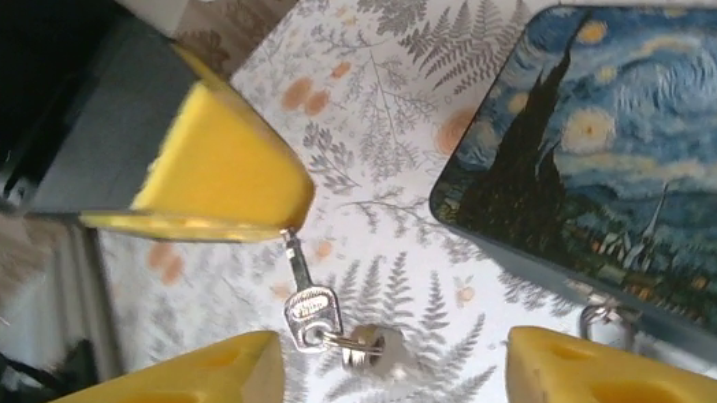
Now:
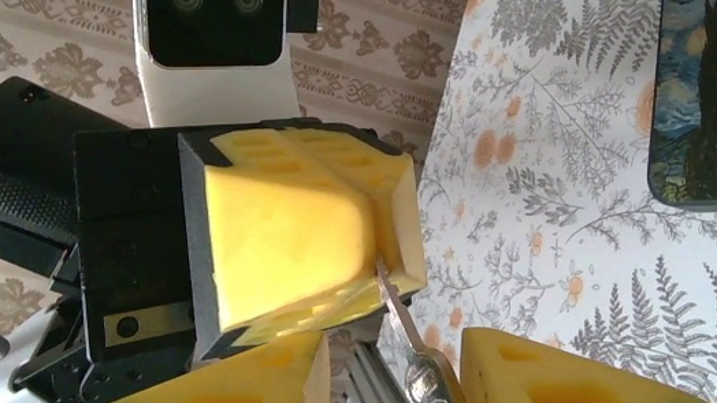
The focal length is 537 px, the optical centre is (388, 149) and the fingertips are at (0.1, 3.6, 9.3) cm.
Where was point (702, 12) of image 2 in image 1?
[532, 83]
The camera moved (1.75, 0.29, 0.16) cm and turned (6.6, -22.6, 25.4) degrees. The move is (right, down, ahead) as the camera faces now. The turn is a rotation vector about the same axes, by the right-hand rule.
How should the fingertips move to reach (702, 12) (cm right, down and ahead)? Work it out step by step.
In image 1: (532, 83)
Lens distortion: too large to triangulate
Depth: about 21.5 cm
Right of the camera: about 12.8 cm
Down from the camera: about -5.6 cm
From the fingertips = (right, down, depth) - fingertips = (12.8, -5.6, 21.5) - (0.1, 3.6, 9.3) = (12.7, -9.2, 12.2) cm
If I closed now, would that point be between the fingertips? no
